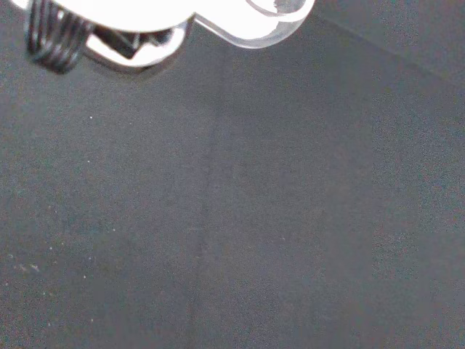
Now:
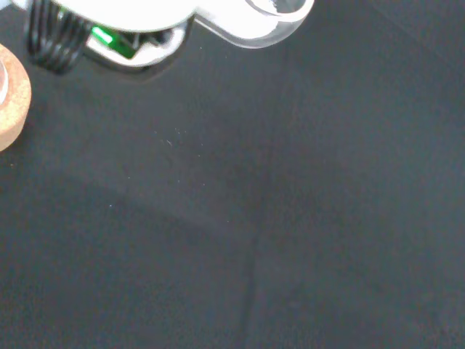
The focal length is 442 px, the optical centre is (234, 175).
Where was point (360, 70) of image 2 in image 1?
[321, 109]
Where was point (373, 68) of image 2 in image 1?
[339, 103]
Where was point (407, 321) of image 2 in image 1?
out of view
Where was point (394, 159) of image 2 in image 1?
[381, 217]
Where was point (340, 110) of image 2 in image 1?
[299, 166]
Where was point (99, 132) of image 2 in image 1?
out of view
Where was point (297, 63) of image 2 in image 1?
[234, 116]
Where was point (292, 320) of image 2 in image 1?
out of view
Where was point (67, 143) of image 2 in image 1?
out of view
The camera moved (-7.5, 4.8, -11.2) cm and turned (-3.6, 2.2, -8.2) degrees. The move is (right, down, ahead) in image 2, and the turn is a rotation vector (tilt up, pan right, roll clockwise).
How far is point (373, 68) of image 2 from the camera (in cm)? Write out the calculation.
Same point in image 1: (339, 103)
Lens distortion: small
With the camera's turn undone = (339, 103) rotated by (3.6, -2.2, 8.2) degrees = (334, 90)
Disparity in x = 334 − 373 = -39 px
Pixels from centre = 334 − 234 = 100 px
Depth = (focal length × move right − pixels from centre × move ahead) ÷ disparity = (442 × (-7.5) − 100 × (-11.2)) ÷ (-39) = (-3315 − (-1120)) ÷ (-39) = -2195 ÷ (-39) = 56.3 cm
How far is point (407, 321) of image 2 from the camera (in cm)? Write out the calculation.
Same point in image 1: out of view, so can't triangulate
Depth by eye ≈ 43.2 cm
